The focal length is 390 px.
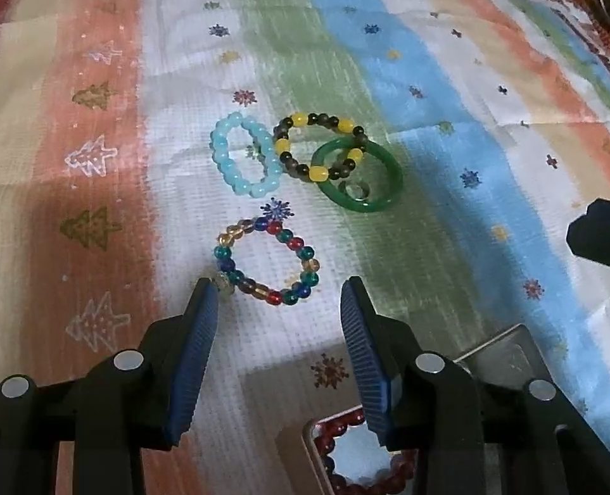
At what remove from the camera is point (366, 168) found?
0.32 metres

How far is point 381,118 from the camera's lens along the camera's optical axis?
1.149 feet

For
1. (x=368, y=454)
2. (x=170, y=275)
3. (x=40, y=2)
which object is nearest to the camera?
(x=368, y=454)

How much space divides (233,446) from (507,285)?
0.24 metres

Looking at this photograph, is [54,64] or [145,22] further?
[145,22]

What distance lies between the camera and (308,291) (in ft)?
0.82

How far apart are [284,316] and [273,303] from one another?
0.01 meters

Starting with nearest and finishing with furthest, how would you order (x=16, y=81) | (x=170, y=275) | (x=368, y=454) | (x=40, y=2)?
(x=368, y=454)
(x=170, y=275)
(x=16, y=81)
(x=40, y=2)

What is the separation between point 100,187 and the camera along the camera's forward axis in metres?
0.25

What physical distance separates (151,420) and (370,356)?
0.167 feet

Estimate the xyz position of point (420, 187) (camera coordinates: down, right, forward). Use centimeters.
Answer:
(-5.0, 10.0, 32.2)

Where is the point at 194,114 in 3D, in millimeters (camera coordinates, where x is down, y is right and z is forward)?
(-110, -92, 302)

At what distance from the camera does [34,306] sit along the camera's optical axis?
20.2cm

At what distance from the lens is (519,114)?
41.2 centimetres

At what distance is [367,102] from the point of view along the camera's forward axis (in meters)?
0.36

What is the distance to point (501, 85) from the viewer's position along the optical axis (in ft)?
1.43

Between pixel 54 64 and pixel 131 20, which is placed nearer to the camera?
pixel 54 64

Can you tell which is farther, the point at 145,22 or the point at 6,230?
the point at 145,22

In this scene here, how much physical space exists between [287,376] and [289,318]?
38 millimetres

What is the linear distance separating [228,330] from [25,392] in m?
0.17

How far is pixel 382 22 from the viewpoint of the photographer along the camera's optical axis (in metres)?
0.44

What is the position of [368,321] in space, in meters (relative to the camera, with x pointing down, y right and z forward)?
(0.020, 0.017, 0.101)

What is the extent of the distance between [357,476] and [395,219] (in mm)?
190
